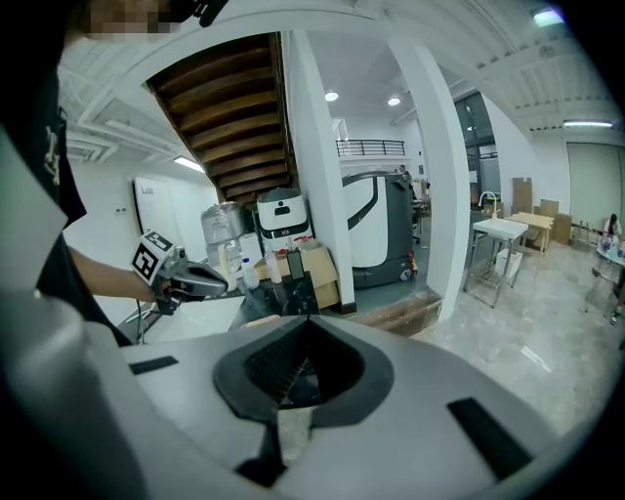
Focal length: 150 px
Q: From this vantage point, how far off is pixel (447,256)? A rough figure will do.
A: 36 inches
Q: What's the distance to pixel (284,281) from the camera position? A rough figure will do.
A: 26 inches
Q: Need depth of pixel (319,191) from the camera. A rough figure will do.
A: 43 inches
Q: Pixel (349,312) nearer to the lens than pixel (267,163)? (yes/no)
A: Yes
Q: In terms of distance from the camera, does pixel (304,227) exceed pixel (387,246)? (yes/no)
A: Yes
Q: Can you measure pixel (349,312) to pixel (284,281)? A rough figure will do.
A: 28 inches
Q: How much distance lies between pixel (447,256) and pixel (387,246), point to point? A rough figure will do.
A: 20 inches
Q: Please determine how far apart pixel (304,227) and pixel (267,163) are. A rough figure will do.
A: 51 inches
